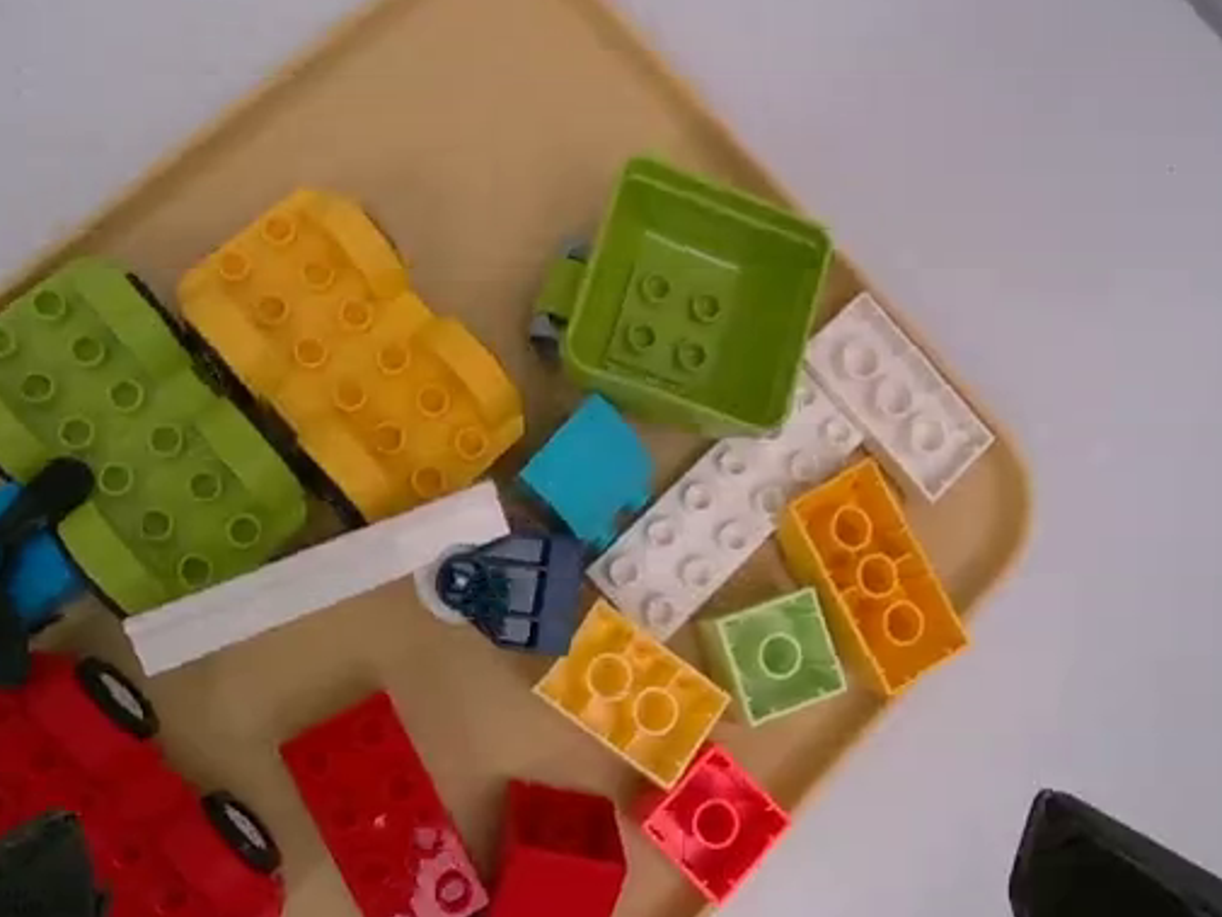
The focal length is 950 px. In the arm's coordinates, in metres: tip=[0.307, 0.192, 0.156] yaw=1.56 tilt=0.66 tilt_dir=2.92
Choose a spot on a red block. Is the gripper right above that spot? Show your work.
Red block: pixel (361, 777)
Going straight down, the gripper lands at: (452, 743)
Error right in the image ≈ -0.025 m
Error up in the image ≈ -0.008 m
Image right, in the arm's axes = (cos(yaw), sin(yaw)) = (cos(1.56), sin(1.56)) = (0.011, 1.000)
Image up, in the arm's axes = (-sin(yaw), cos(yaw)) = (-1.000, 0.011)
Move = error right * image right + error up * image up = -0.025 * (0.011, 1.000) + (-0.008) * (-1.000, 0.011) = (0.008, -0.025) m
Target = tip + move = (0.307, 0.192) + (0.008, -0.025) = (0.315, 0.167) m
Length of the move = sqrt(0.008^2 + (-0.025)^2) = 0.026 m
Lined up (within 0.02 m)? 0.026 >= 0.02, so no
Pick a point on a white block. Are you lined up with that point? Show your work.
White block: pixel (354, 562)
Going straight down, the gripper lands at: (452, 743)
Error right in the image ≈ -0.028 m
Error up in the image ≈ 0.047 m
Image right, in the arm's axes = (cos(yaw), sin(yaw)) = (cos(1.56), sin(1.56)) = (0.011, 1.000)
Image up, in the arm's axes = (-sin(yaw), cos(yaw)) = (-1.000, 0.011)
Move = error right * image right + error up * image up = -0.028 * (0.011, 1.000) + 0.047 * (-1.000, 0.011) = (-0.047, -0.027) m
Target = tip + move = (0.307, 0.192) + (-0.047, -0.027) = (0.260, 0.165) m
Length of the move = sqrt((-0.047)^2 + (-0.027)^2) = 0.054 m
Lined up (within 0.02 m)? 0.054 >= 0.02, so no
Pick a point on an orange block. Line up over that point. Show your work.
Orange block: pixel (845, 535)
Going straight down, the gripper lands at: (452, 743)
Error right in the image ≈ 0.117 m
Error up in the image ≈ 0.060 m
Image right, in the arm's axes = (cos(yaw), sin(yaw)) = (cos(1.56), sin(1.56)) = (0.011, 1.000)
Image up, in the arm's axes = (-sin(yaw), cos(yaw)) = (-1.000, 0.011)
Move = error right * image right + error up * image up = 0.117 * (0.011, 1.000) + 0.060 * (-1.000, 0.011) = (-0.059, 0.118) m
Target = tip + move = (0.307, 0.192) + (-0.059, 0.118) = (0.248, 0.310) m
Length of the move = sqrt((-0.059)^2 + 0.118^2) = 0.132 m
Lined up to begin with (within 0.02 m)? 0.132 >= 0.02, so no
